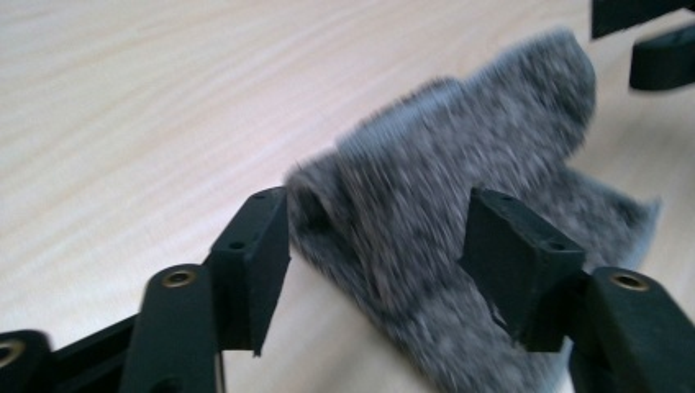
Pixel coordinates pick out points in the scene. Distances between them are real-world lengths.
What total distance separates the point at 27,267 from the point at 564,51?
252mm

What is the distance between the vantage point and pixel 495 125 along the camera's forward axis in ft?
0.503

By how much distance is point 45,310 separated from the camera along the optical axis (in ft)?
0.464

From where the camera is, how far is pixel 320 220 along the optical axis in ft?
0.534

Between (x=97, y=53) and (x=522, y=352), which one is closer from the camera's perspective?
(x=522, y=352)

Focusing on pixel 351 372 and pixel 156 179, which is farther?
pixel 156 179

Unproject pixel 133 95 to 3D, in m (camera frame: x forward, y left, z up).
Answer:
(0.213, 0.129, 0.061)

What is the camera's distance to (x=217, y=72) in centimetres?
23.1

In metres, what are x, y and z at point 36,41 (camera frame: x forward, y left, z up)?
(0.233, 0.205, 0.102)

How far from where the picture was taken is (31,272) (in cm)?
14.9

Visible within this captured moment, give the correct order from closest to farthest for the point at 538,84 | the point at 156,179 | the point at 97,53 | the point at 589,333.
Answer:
the point at 589,333 < the point at 538,84 < the point at 156,179 < the point at 97,53

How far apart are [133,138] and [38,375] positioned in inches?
6.65

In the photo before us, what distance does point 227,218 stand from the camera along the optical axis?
17.2 cm

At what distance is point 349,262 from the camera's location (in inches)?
6.17

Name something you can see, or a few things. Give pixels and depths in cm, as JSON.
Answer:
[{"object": "cloth", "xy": [459, 154], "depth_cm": 14.4}]

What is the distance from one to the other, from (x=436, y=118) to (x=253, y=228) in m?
0.090

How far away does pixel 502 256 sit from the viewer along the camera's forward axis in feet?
0.272

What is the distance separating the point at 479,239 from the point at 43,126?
23.0cm
